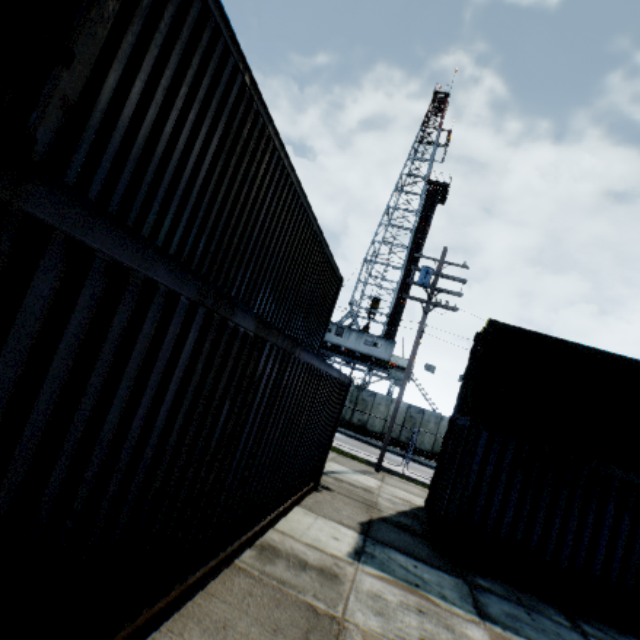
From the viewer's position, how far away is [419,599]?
24.4 ft

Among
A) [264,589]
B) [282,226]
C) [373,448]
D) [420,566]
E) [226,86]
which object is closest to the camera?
[226,86]

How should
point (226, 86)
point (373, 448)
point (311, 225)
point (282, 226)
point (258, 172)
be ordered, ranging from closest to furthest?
point (226, 86) < point (258, 172) < point (282, 226) < point (311, 225) < point (373, 448)

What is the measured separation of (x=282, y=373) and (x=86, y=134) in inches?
141

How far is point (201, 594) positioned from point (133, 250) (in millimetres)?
4371

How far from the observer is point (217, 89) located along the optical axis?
5214mm

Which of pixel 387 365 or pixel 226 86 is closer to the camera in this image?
pixel 226 86

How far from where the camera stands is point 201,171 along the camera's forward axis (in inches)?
213

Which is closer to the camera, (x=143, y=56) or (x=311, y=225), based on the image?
(x=143, y=56)

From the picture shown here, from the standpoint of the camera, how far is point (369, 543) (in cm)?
940

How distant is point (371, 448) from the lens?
101 ft

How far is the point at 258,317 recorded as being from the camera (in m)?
4.50

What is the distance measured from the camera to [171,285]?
2831mm

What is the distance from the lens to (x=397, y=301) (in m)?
46.2

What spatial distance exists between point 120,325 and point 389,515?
37.9 feet

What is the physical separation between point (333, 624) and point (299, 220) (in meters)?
6.79

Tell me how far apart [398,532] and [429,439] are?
25084 millimetres

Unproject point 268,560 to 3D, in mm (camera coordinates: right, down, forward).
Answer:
(-744, 3398, 6721)

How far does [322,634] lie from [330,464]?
11.9 meters

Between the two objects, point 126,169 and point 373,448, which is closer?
point 126,169

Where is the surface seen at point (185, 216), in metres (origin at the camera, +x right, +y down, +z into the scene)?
(-1.59, -1.24, 5.36)

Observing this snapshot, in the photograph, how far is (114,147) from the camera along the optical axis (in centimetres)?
395

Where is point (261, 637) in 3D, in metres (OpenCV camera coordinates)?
(-0.60, 3.19, 4.79)
